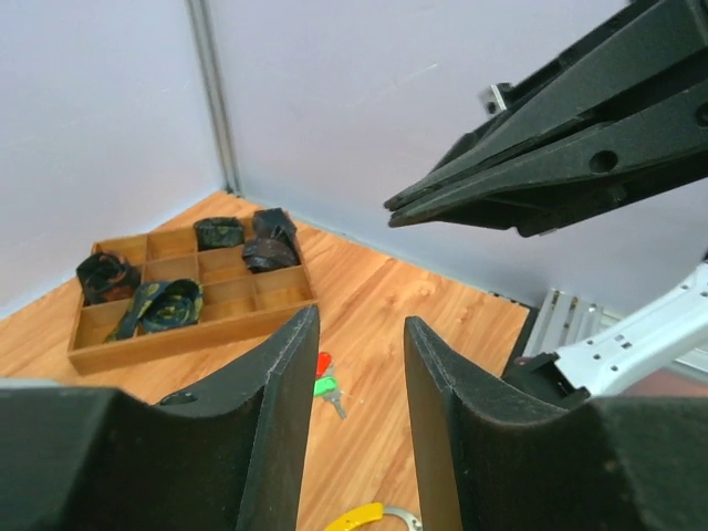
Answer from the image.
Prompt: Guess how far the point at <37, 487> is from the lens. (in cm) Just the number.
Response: 3.0

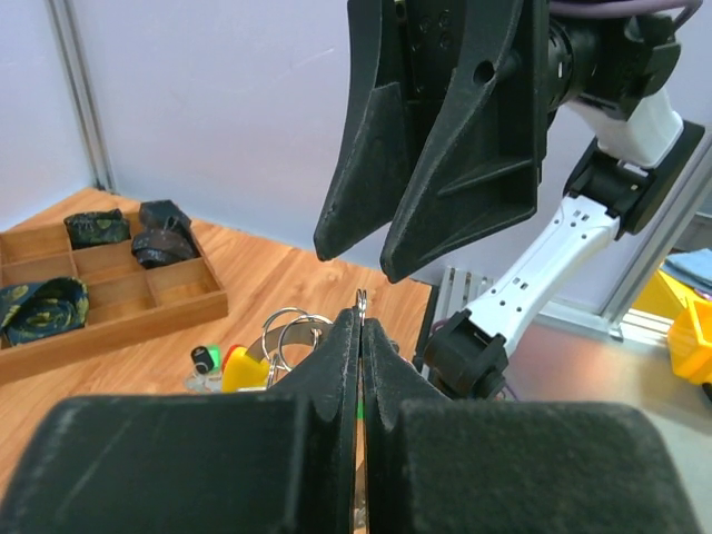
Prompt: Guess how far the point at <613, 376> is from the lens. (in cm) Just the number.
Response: 65.2

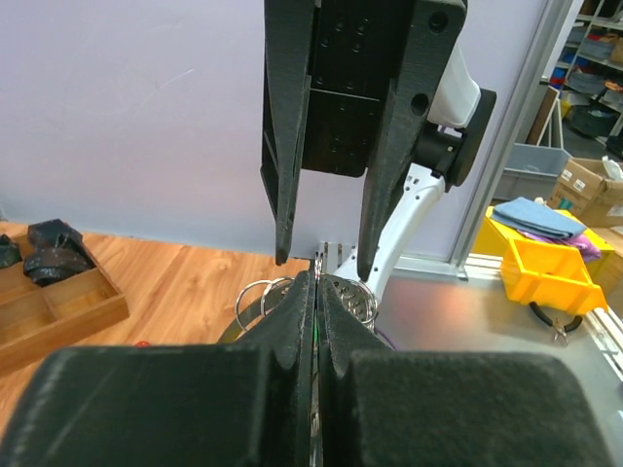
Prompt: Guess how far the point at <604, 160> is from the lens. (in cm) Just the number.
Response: 140.3

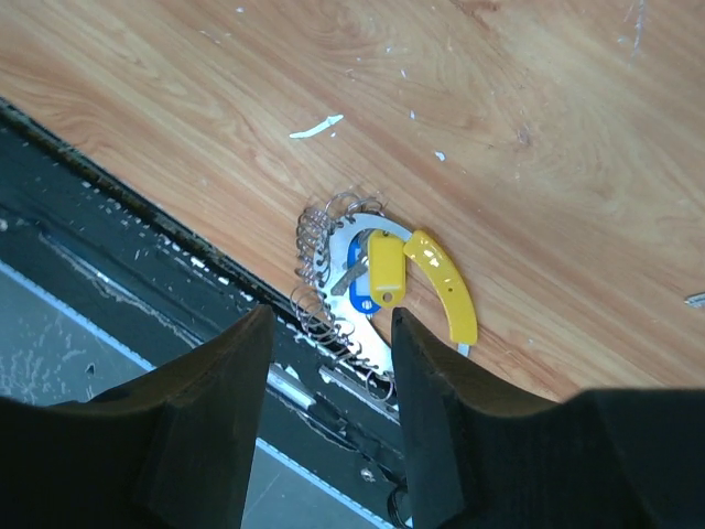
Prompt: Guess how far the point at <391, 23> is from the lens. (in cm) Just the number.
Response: 21.4

